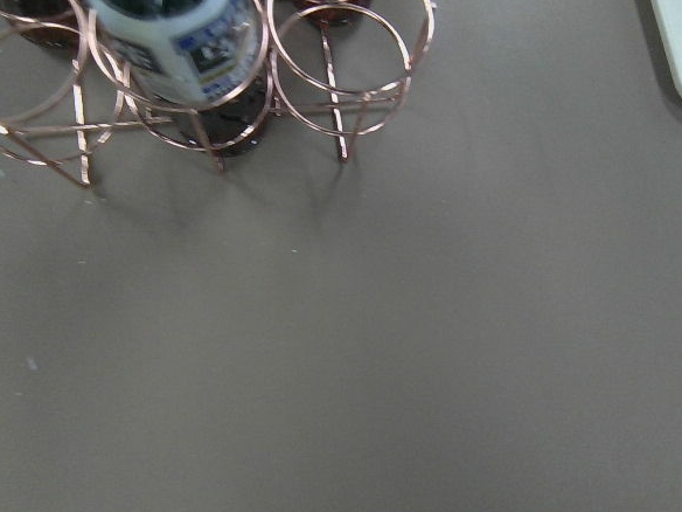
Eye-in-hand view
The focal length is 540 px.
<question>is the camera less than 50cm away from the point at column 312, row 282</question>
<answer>Yes.</answer>
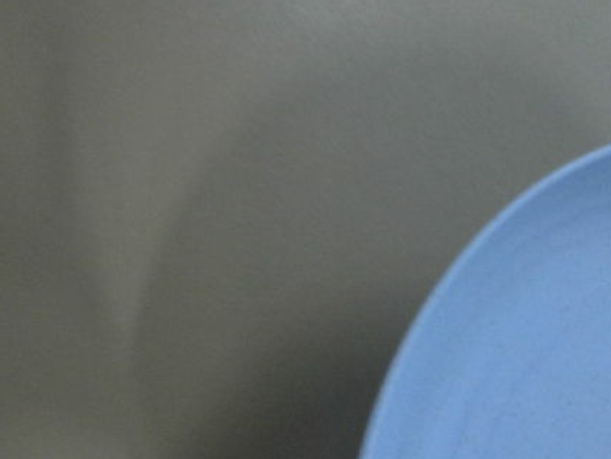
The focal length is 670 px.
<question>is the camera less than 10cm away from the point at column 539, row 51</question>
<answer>No.</answer>
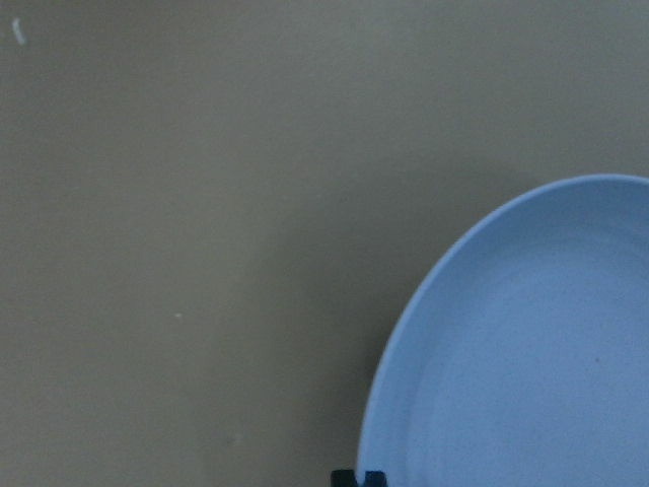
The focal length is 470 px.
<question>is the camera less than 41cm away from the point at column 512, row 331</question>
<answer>Yes.</answer>
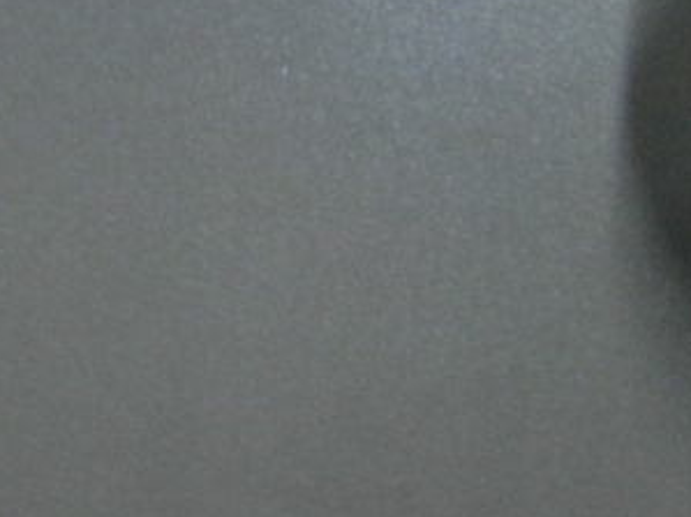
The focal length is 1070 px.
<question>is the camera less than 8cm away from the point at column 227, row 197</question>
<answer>No.</answer>
